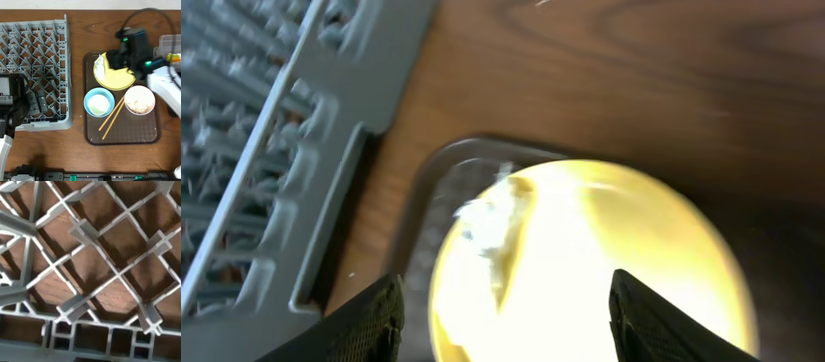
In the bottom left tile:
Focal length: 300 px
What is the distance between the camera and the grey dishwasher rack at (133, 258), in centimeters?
26.5
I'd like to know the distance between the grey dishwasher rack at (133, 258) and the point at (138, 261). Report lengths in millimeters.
5
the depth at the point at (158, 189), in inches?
9.7
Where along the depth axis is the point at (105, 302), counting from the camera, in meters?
0.270
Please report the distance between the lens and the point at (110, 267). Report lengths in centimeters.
25.6
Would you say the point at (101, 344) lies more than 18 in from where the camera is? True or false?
False
